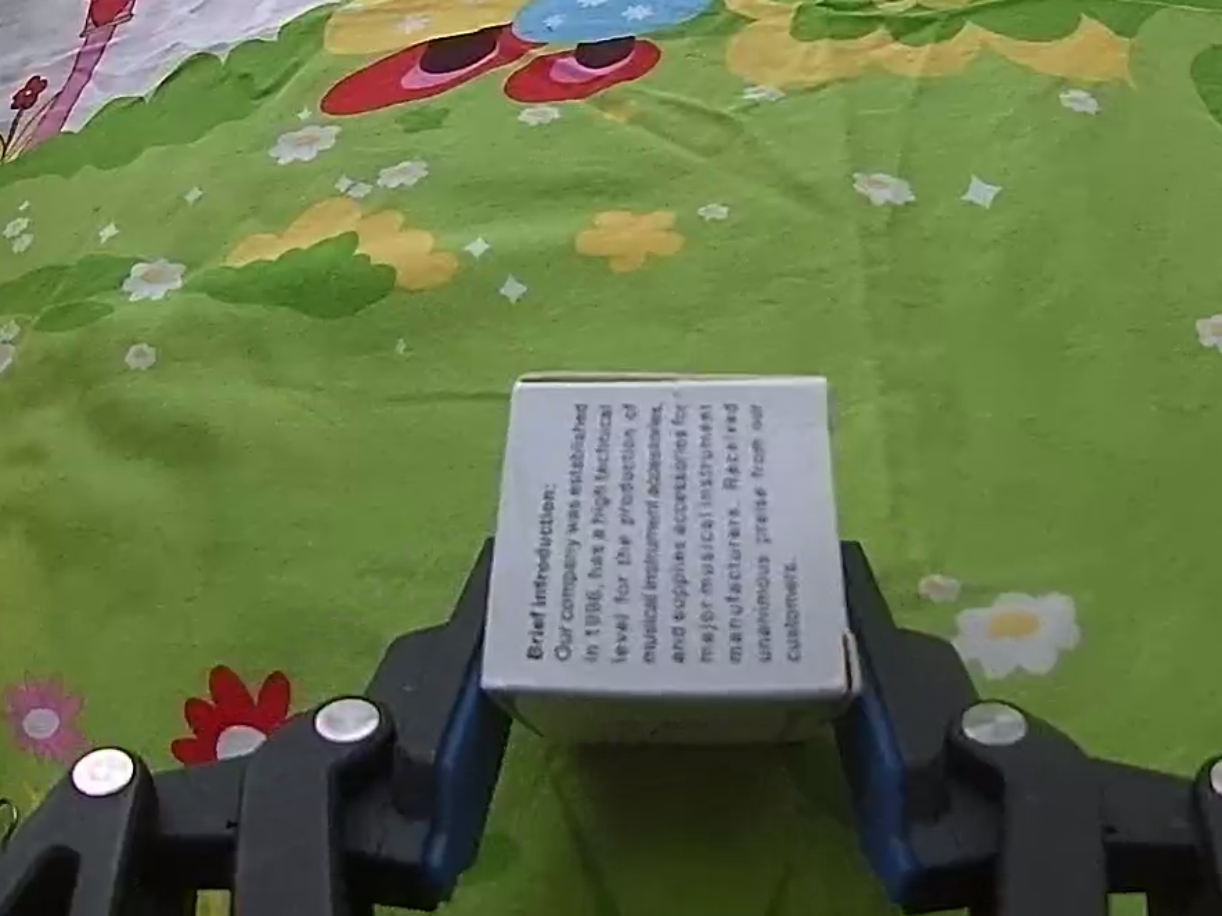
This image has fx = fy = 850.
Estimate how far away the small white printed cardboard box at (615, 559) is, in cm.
9.4
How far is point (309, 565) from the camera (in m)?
0.140
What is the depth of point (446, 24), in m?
0.233
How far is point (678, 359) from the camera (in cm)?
15.5
